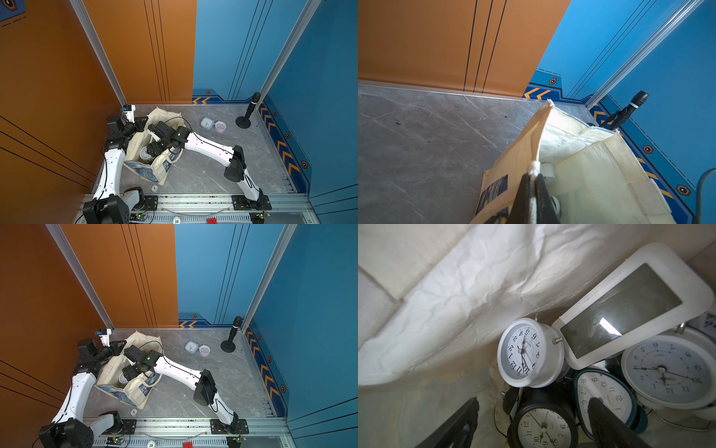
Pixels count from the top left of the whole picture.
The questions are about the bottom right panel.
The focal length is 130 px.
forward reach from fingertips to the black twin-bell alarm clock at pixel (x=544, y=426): 3.3 centimeters
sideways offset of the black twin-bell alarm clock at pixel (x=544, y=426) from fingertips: 1.3 centimeters right
